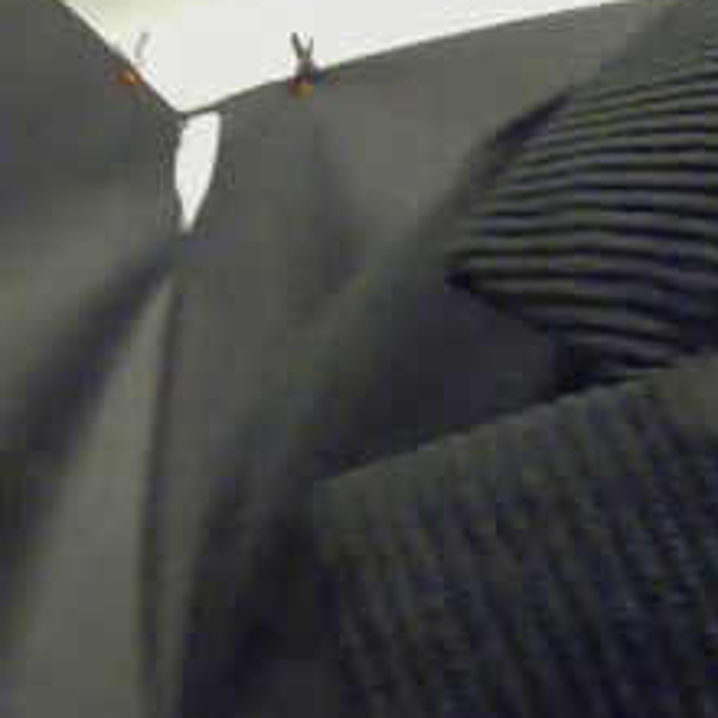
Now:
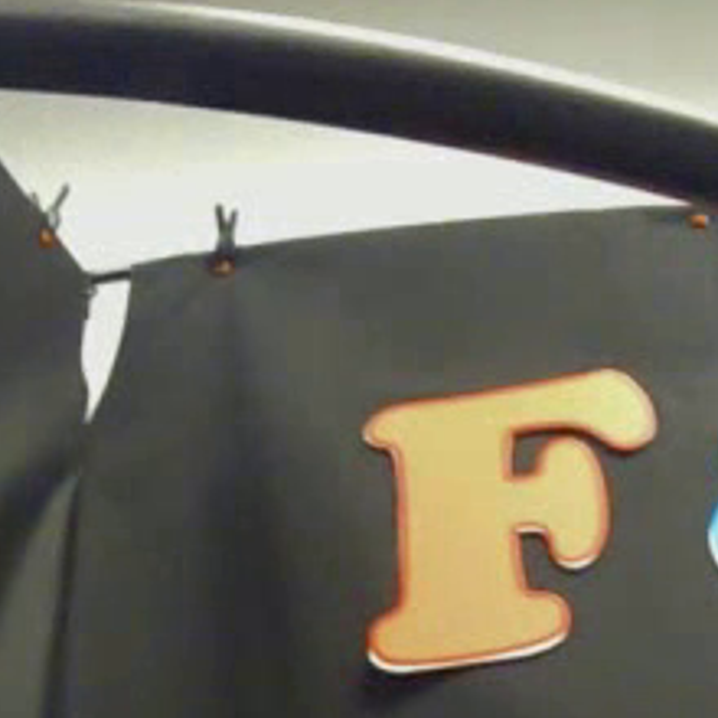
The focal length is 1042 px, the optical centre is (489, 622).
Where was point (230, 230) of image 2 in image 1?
[307, 55]
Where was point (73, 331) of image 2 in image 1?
[165, 158]
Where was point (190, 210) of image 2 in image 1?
[268, 42]
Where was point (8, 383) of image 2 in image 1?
[100, 200]
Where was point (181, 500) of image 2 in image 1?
[273, 292]
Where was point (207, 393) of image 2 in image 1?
[295, 198]
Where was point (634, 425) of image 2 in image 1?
hidden
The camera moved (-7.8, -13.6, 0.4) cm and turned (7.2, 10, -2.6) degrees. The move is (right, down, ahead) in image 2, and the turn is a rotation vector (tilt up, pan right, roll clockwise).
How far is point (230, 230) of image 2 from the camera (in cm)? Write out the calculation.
Same point in image 1: (307, 55)
Lens distortion: too large to triangulate
Estimated depth ≈ 116.0 cm
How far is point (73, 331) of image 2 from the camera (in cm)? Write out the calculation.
Same point in image 1: (165, 158)
Lens distortion: too large to triangulate
Estimated depth ≈ 109.9 cm
